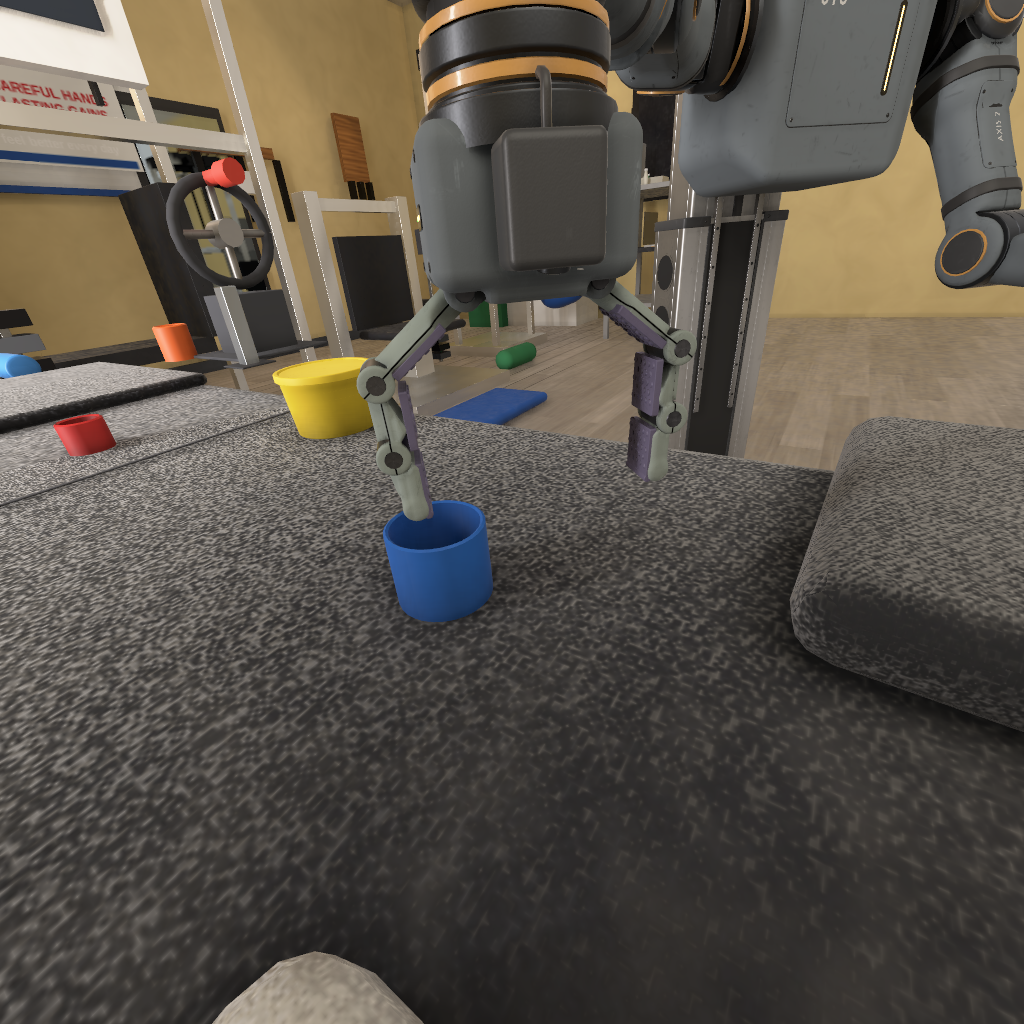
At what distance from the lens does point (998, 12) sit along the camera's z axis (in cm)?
59.2

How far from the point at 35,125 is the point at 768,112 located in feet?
8.381

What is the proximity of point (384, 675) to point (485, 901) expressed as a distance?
0.382ft

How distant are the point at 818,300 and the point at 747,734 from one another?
6.675 meters

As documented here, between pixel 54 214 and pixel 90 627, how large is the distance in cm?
594.3

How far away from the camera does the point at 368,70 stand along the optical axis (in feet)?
20.367

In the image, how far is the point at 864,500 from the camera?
0.897 ft

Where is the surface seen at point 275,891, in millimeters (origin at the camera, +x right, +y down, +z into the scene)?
(-83, 134, 165)

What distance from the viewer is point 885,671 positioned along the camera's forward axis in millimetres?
204

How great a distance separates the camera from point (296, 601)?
310 mm

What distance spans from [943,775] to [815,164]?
0.761 m

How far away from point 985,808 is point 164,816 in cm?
31.6

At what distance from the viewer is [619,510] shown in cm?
38.4

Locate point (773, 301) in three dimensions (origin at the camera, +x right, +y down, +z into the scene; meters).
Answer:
(3.122, -2.513, 5.600)

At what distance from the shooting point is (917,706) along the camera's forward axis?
0.209 meters

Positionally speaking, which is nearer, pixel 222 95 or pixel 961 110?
pixel 961 110

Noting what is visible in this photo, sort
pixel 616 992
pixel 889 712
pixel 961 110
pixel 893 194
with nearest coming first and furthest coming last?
pixel 616 992, pixel 889 712, pixel 961 110, pixel 893 194

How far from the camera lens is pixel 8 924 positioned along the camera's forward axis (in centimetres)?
16.3

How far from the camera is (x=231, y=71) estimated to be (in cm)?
218.1

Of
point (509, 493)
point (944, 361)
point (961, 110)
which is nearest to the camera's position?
point (509, 493)

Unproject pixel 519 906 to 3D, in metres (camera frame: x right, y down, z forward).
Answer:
(0.002, 0.131, 0.156)

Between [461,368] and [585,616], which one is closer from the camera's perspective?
[585,616]

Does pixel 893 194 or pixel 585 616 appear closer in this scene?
pixel 585 616
